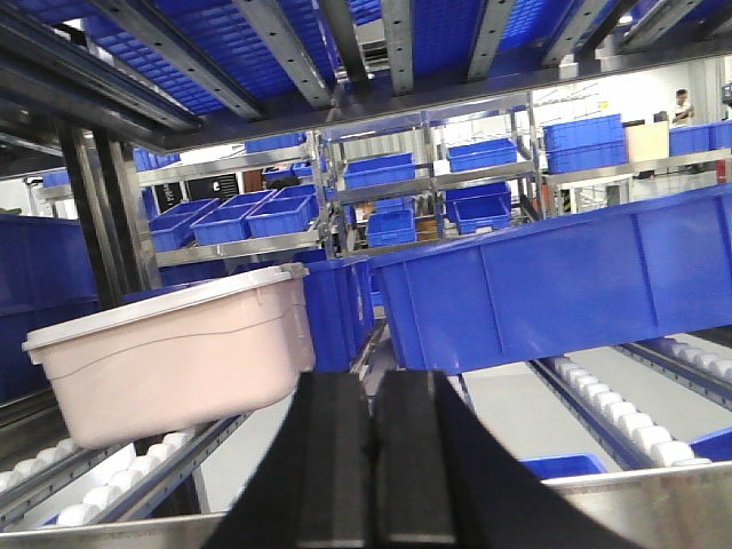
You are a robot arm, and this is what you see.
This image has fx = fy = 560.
So is the bin located at x=170, y=348 further from the camera than 20 cm, would you say?
yes
Could you estimate how far the large blue crate located at x=548, y=285 is from the camera? Answer in centimeters.
68.8
I want to know how far the surface at x=494, y=237 is from the camera. Answer in centimeters.
68.5
